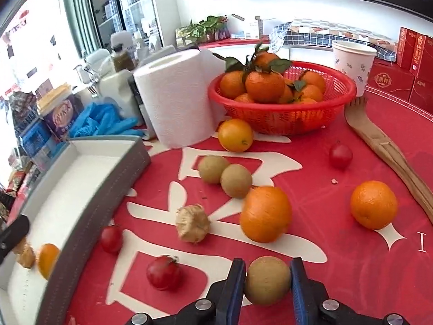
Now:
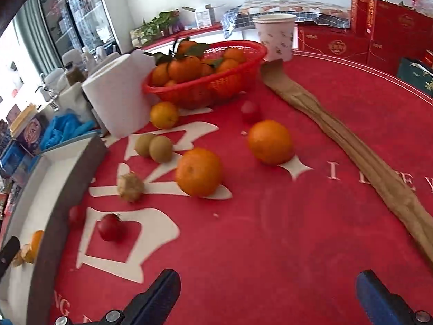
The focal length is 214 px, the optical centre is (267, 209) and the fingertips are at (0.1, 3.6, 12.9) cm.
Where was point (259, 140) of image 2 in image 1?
[367, 203]
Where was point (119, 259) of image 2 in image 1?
[169, 311]
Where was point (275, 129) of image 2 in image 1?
[384, 193]
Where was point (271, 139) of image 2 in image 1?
[379, 203]
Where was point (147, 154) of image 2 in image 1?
[216, 181]
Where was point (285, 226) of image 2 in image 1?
[381, 304]
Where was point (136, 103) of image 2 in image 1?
[196, 111]
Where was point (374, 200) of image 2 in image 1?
out of view
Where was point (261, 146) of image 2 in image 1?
[368, 210]
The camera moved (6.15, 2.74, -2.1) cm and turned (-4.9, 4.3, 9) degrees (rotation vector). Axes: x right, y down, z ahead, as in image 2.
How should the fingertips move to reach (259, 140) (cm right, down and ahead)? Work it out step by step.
Match in image 1: (367, 203)
Lens distortion: too large to triangulate
Estimated depth ≈ 15.6 cm
Right of the camera ≈ -0.6 cm
Down from the camera ≈ -5.2 cm
From the fingertips = (right, down, depth) − fingertips = (-0.6, -5.2, 15.6) − (0.1, 3.6, 12.9) = (-0.7, -8.8, 2.7) cm
Would closing now pinch that exact spot? no
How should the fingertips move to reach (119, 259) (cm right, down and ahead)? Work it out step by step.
Match in image 1: (169, 311)
Lens distortion: too large to triangulate
Estimated depth ≈ 14.4 cm
Right of the camera ≈ -12.5 cm
Down from the camera ≈ 4.2 cm
From the fingertips = (right, down, depth) − fingertips = (-12.5, 4.2, 14.4) − (0.1, 3.6, 12.9) = (-12.6, 0.6, 1.5) cm
Would closing now pinch that exact spot? no
